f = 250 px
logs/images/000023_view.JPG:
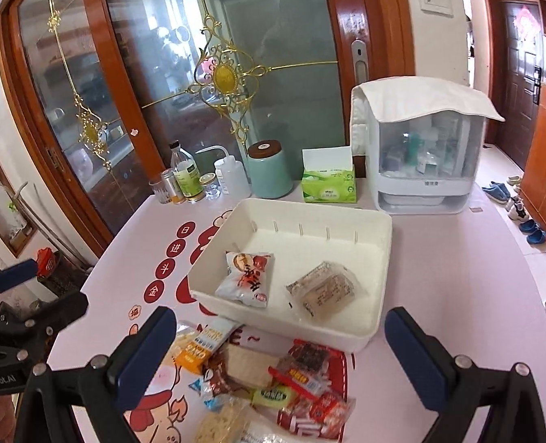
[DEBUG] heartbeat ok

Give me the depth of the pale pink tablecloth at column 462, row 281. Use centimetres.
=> 34.8
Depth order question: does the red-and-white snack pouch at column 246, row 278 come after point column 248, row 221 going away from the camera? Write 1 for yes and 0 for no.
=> 0
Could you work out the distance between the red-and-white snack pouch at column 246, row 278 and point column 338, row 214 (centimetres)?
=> 20.2
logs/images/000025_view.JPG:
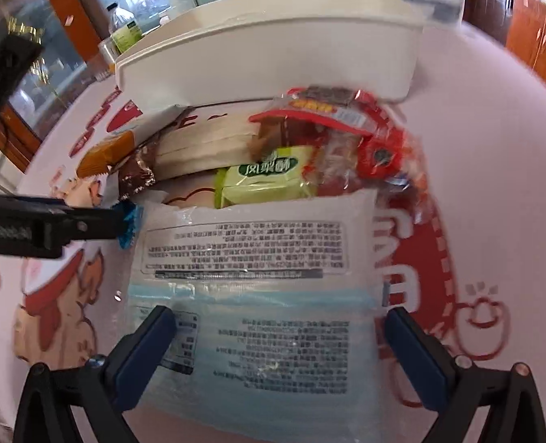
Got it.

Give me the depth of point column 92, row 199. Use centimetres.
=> 20.4
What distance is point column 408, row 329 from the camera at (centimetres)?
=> 7.9
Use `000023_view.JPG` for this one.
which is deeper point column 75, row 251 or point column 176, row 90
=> point column 75, row 251
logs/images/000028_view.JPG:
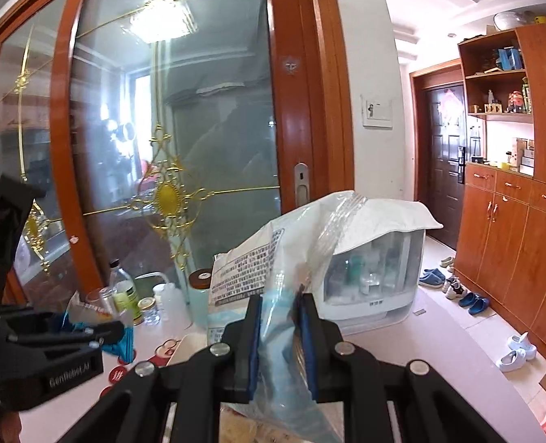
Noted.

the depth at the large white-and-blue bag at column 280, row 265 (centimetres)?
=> 11.9
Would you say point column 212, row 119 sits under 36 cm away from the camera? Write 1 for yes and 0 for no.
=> 0
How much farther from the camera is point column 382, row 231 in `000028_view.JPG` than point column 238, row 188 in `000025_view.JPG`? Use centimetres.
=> 28.1
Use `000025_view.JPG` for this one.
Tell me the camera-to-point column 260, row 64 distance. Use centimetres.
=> 17.4
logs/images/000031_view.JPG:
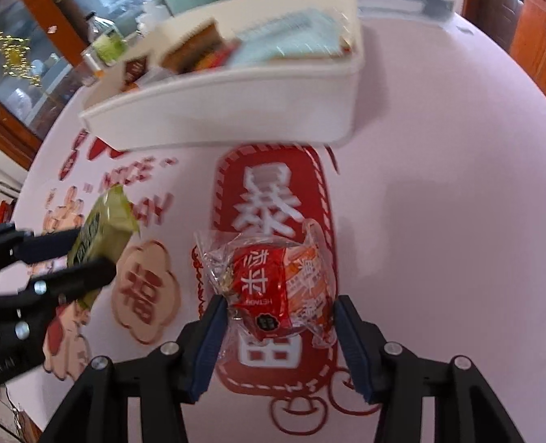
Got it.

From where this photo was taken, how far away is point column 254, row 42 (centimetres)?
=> 17.4
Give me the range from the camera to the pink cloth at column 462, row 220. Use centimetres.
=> 14.9
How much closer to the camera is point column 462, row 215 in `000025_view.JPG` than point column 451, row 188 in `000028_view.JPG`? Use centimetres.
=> 213.8
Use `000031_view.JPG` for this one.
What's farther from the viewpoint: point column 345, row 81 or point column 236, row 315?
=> point column 345, row 81
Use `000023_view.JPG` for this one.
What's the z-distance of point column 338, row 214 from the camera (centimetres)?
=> 44.8
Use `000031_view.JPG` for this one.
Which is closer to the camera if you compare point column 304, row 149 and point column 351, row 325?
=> point column 351, row 325
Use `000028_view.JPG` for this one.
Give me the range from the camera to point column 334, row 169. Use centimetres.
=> 56.9
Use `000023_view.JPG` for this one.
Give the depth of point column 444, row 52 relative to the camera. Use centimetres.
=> 37.0
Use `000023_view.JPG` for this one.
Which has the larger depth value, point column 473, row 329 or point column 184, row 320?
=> point column 184, row 320
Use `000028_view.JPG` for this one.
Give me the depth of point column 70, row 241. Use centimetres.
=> 57.0
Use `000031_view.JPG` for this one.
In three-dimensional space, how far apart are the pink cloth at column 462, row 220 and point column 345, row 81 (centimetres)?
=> 13.2
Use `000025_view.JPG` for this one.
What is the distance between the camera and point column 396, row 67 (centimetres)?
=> 14.7
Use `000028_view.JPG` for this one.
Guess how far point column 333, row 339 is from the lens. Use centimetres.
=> 7.8
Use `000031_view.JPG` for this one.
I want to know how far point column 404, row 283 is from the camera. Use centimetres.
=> 14.4
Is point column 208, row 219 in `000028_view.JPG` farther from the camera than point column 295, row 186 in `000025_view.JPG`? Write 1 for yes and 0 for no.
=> 1
